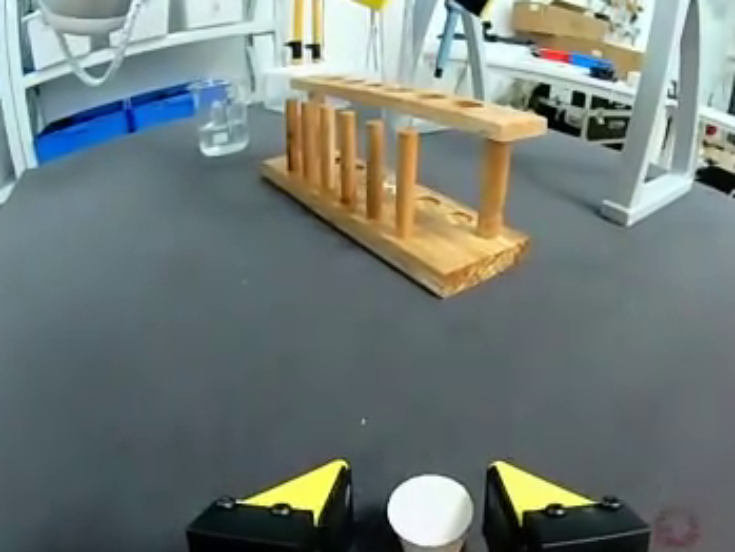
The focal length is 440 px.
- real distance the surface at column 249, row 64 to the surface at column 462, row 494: 247.4 centimeters.
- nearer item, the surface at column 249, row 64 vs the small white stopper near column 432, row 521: The small white stopper near column 432, row 521.
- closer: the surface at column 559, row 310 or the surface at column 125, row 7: The surface at column 559, row 310.
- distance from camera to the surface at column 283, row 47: 174.3 centimeters.
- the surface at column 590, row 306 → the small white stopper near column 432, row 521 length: 15.6 centimeters.
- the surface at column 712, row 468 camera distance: 11.4 centimeters.
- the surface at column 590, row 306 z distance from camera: 20.7 centimeters.
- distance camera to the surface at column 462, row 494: 10.1 centimeters.
